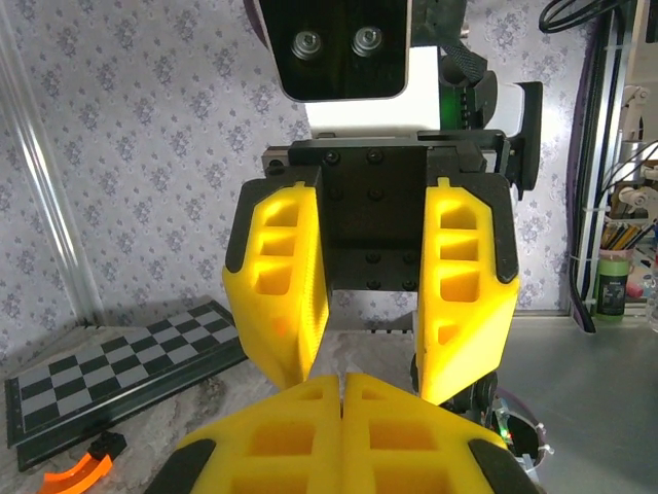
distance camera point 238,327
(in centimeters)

11.7

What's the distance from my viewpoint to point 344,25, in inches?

4.6

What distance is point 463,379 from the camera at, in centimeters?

10.3

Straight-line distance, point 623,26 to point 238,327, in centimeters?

69.8

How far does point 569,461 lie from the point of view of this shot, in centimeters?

45.8

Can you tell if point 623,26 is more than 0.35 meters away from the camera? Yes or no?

yes

